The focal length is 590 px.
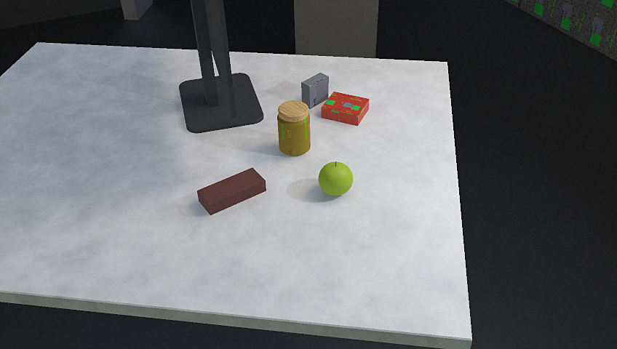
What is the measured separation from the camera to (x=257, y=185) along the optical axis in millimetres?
1081

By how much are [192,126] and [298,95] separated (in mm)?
263

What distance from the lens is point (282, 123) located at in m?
1.137

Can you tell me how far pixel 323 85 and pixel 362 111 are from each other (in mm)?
114

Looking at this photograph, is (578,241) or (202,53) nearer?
(202,53)

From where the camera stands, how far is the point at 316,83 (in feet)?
4.245

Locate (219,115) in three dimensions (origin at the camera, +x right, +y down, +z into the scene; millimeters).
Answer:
(-196, -130, 1290)

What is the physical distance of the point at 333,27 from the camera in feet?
8.175

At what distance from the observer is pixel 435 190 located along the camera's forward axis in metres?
1.095

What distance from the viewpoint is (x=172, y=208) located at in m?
1.071

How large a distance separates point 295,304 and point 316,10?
1.792 meters

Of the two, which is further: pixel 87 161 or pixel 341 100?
pixel 341 100

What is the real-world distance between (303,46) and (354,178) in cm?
155.2

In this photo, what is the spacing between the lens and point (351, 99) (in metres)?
1.294

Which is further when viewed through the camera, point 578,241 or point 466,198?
point 466,198

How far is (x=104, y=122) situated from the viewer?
1.294 metres

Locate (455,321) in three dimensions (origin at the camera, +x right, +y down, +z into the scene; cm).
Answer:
(21.7, 21.7, 86.6)
